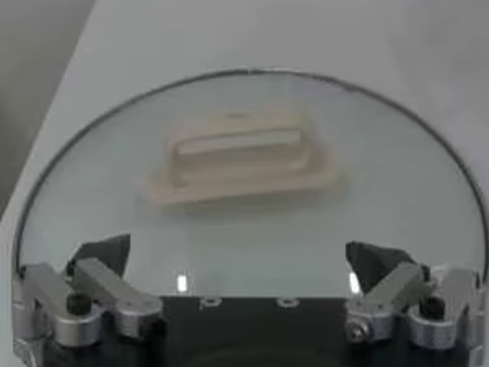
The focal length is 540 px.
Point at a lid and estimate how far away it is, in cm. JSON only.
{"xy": [250, 243], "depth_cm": 31.0}
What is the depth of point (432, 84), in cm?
41.7
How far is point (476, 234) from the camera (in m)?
0.299
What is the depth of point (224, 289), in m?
0.293
